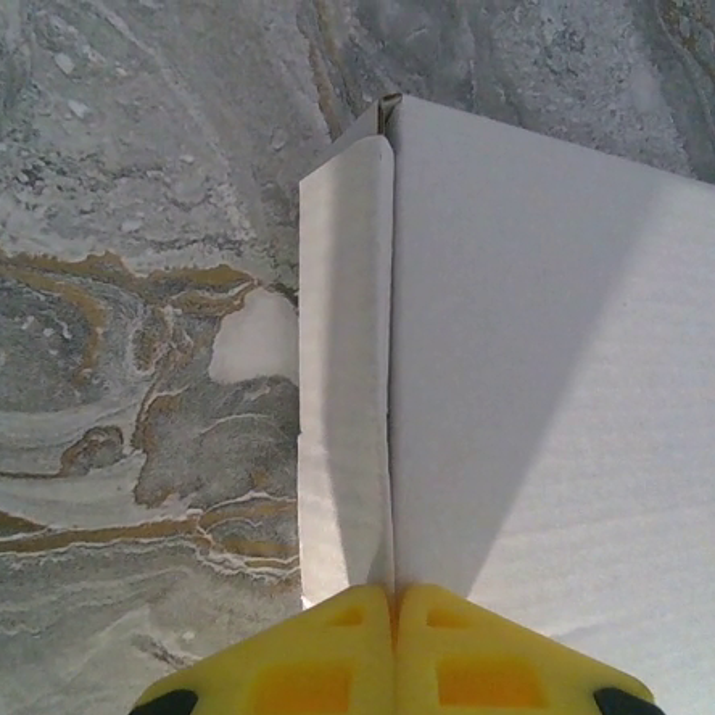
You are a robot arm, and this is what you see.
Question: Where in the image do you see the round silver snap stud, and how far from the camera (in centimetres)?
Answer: I can't answer that: there isn't a round silver snap stud in the photo.

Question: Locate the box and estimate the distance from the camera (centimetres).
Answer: (x=632, y=403), 12.9 cm

